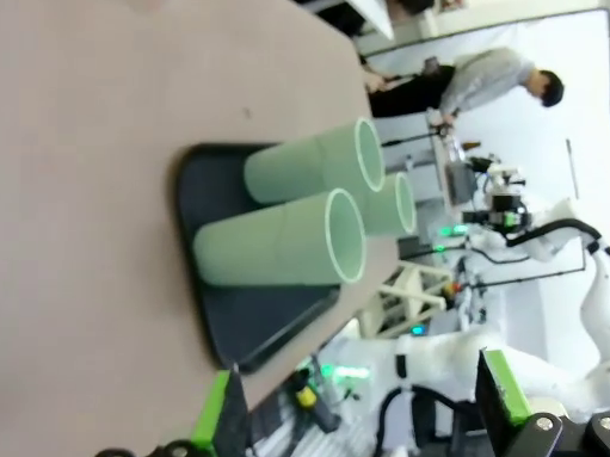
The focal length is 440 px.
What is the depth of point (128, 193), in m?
0.37
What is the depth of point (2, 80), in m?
0.26
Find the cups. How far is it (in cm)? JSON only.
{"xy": [283, 240], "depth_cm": 37.9}
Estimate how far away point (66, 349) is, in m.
0.28
